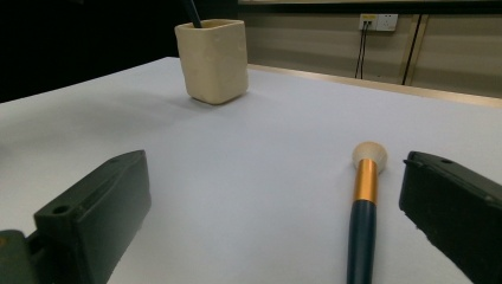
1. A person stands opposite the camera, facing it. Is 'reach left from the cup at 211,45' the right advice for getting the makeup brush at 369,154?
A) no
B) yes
B
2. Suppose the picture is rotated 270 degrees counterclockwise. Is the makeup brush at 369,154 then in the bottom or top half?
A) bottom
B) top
A
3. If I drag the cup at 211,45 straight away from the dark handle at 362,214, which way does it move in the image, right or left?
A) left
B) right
A
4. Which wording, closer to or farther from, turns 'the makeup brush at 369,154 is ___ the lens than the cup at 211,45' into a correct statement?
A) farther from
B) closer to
B
